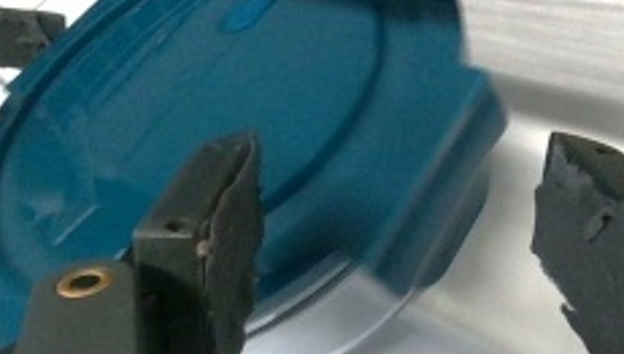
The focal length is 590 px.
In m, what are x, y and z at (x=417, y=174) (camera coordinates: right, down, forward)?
(0.023, -0.001, 0.127)

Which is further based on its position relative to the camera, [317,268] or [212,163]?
[317,268]

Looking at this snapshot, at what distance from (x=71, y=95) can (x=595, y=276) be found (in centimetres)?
16.2

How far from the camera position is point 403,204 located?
4.89 inches

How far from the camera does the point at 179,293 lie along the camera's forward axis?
74 mm

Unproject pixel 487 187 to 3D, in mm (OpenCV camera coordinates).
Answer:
(56, 3, 184)

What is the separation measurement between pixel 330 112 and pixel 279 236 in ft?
0.127

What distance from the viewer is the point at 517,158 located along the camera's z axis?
186 millimetres

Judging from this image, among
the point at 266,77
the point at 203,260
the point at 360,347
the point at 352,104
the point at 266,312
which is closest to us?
the point at 203,260

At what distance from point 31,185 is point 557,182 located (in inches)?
5.70

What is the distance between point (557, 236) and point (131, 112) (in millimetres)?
129

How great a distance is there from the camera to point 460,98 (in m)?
0.134

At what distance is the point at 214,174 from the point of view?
8.8cm

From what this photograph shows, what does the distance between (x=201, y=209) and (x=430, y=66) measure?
8.4 centimetres

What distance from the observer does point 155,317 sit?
7.4cm

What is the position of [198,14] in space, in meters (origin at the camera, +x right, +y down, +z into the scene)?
(-0.037, -0.053, 0.190)

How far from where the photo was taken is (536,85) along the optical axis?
200 mm

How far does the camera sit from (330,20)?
0.550 ft

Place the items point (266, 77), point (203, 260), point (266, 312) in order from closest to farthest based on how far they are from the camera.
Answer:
point (203, 260)
point (266, 312)
point (266, 77)

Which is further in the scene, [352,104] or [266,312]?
[352,104]

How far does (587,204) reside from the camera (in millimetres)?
84

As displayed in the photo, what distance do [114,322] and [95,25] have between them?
161 millimetres

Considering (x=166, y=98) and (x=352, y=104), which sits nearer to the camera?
(x=352, y=104)
